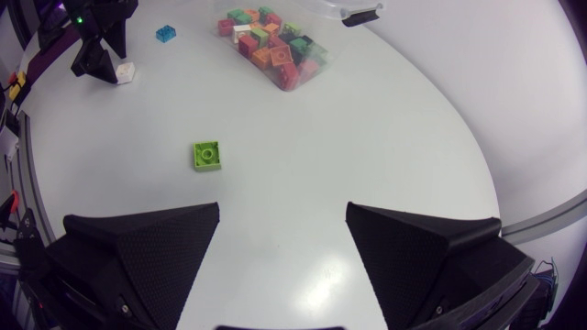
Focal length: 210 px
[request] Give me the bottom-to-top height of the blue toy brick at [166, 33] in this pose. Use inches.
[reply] 0.8
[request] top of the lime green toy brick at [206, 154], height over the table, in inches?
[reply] 0.9
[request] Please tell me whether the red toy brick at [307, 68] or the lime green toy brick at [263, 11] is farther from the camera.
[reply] red toy brick
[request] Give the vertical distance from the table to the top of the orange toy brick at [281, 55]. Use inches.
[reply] 3.1
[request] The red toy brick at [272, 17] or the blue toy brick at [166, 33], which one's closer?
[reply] red toy brick
